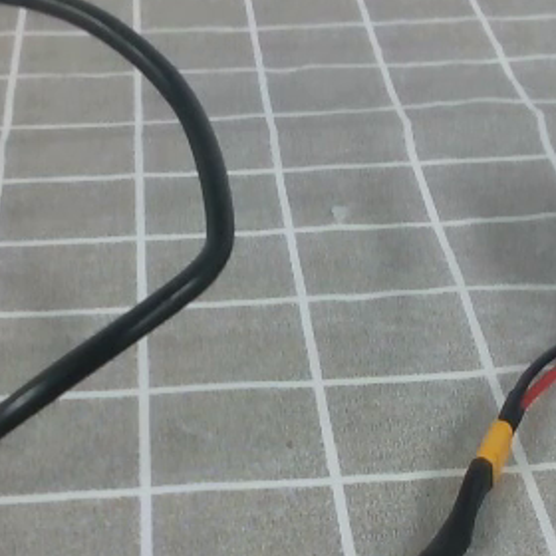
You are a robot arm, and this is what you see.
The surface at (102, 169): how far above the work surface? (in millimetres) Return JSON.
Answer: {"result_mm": 0}
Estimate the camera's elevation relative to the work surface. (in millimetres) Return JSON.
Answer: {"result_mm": 217}
